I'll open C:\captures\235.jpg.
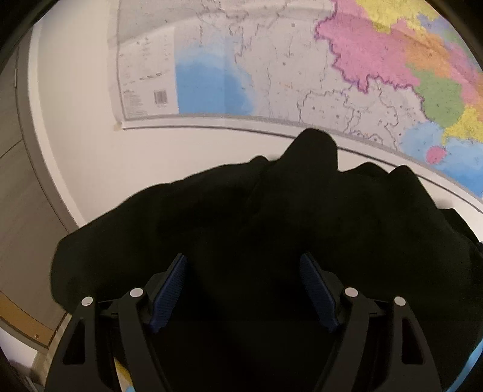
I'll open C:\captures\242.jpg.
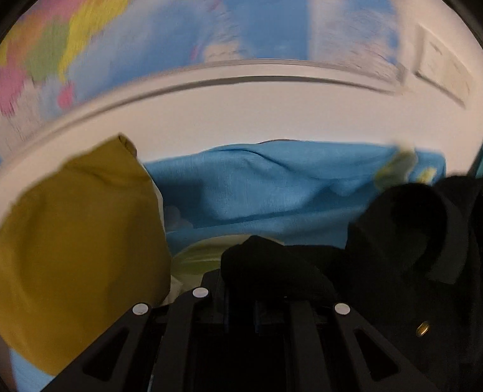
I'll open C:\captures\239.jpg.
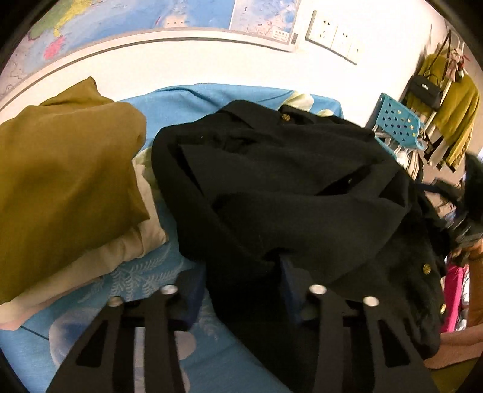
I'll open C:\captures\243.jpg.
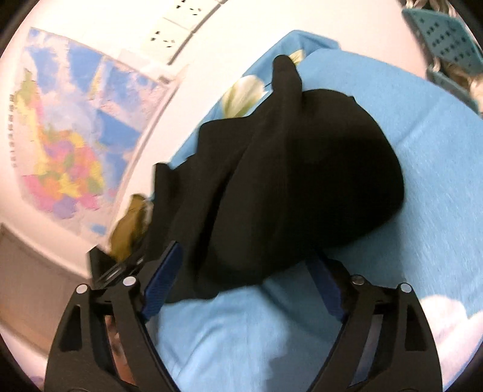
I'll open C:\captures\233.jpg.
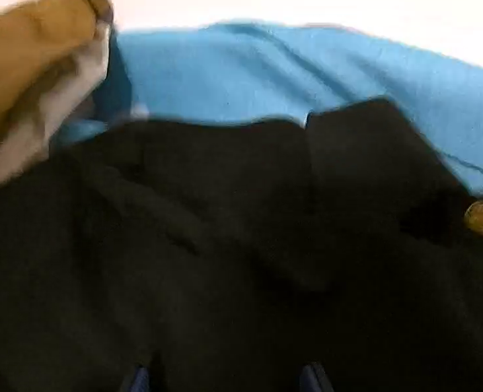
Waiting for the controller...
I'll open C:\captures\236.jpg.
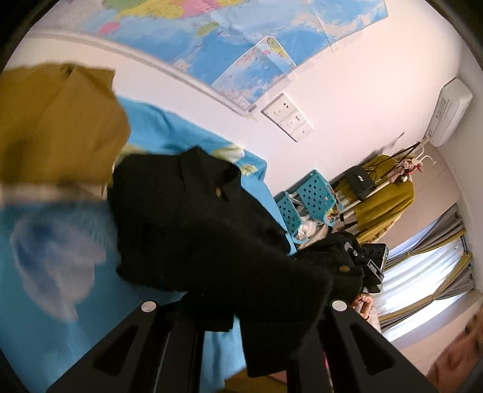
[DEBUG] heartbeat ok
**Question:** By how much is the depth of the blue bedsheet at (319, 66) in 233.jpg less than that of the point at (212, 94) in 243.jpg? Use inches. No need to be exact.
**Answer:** 5 inches.

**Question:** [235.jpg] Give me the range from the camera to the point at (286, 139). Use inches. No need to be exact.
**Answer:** Around 8 inches.

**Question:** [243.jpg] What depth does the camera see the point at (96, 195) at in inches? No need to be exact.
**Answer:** Around 20 inches.

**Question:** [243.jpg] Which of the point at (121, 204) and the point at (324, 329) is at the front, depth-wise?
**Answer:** The point at (324, 329).

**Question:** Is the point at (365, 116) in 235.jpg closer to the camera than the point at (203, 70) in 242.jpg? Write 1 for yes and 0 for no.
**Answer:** 1

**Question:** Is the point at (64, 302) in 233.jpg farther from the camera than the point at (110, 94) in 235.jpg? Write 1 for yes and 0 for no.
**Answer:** 0

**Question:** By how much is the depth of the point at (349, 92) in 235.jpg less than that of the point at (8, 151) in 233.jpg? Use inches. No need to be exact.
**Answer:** 3 inches.

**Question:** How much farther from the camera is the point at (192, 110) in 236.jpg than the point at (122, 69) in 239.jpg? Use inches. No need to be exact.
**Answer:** 9 inches.

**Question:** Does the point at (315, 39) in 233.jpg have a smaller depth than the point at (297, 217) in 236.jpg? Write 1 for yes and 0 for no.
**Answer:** 1

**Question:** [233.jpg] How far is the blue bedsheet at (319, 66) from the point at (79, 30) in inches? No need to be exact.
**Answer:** Around 7 inches.

